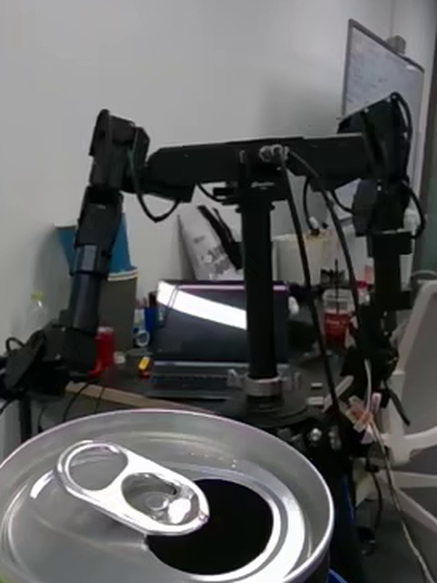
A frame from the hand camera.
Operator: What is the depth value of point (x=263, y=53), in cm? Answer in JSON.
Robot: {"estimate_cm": 291}
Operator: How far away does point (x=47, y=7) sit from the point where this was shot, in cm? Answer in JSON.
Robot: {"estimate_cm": 170}
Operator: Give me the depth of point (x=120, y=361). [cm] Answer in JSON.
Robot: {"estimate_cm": 175}
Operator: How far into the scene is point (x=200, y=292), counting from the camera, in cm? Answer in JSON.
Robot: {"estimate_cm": 173}
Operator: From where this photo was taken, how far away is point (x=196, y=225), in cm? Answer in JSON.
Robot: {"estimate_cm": 245}
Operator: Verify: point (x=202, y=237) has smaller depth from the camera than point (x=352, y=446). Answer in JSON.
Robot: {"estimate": false}
